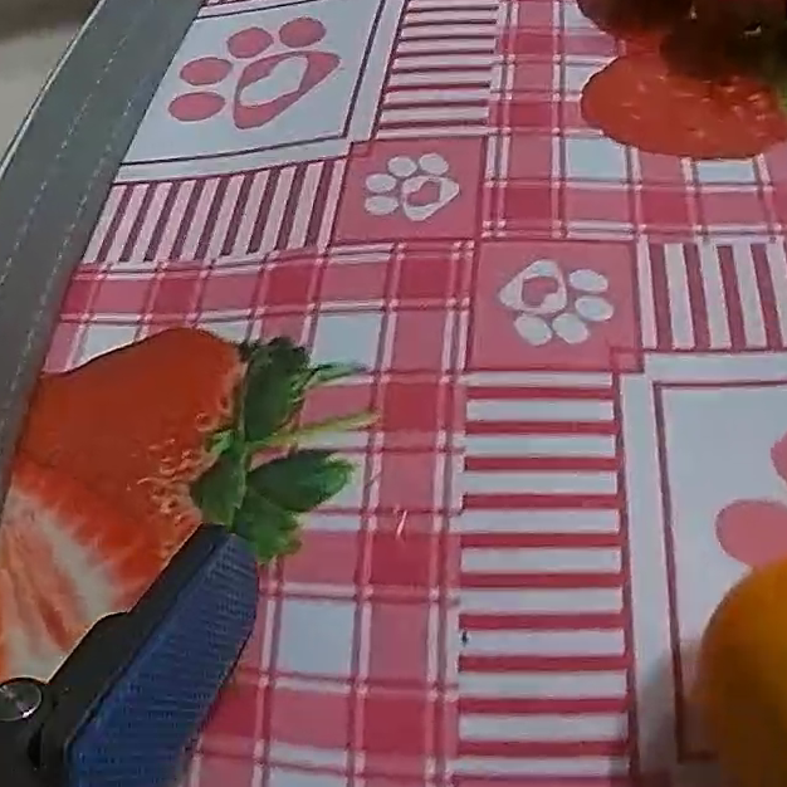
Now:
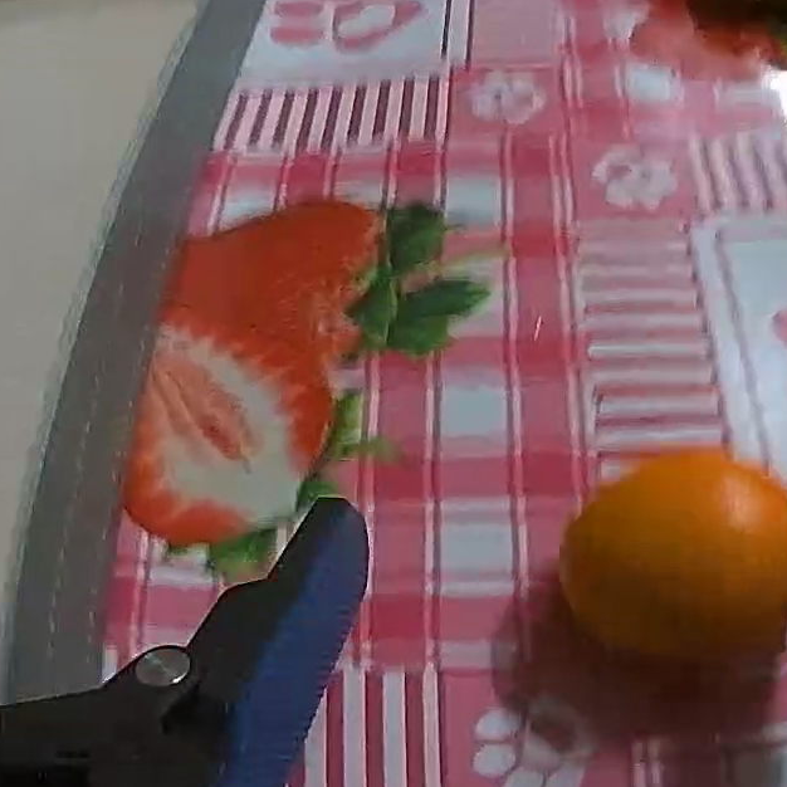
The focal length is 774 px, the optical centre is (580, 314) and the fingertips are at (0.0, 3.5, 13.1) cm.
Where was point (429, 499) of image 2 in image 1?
[259, 735]
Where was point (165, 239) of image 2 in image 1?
[9, 375]
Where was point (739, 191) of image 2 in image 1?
[697, 318]
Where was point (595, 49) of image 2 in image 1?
[533, 114]
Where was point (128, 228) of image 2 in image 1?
out of view
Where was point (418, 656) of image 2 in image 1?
out of view
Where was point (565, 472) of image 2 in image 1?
[415, 722]
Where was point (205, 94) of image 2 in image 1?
[60, 195]
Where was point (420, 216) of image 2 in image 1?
[285, 356]
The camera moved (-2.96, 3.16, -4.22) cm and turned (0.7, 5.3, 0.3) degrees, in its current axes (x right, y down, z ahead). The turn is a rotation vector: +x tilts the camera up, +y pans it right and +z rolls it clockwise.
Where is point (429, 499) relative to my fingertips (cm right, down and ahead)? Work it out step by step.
Same point in image 1: (259, 735)
Lens distortion: too large to triangulate
Depth ≈ 13.2 cm
Right of the camera ≈ -2.7 cm
Down from the camera ≈ 3.3 cm
From the fingertips = (right, down, depth) - fingertips = (-2.7, 3.3, 13.2) - (0.0, 3.5, 13.1) = (-2.7, -0.2, 0.1) cm
Between the fingers? maybe
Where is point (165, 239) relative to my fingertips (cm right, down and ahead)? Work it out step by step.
Same point in image 1: (9, 375)
Lens distortion: too large to triangulate
Depth ≈ 14.8 cm
Right of the camera ≈ -8.9 cm
Down from the camera ≈ -1.6 cm
From the fingertips = (right, down, depth) - fingertips = (-8.9, -1.6, 14.8) - (0.0, 3.5, 13.1) = (-8.9, -5.1, 1.7) cm
Between the fingers? no
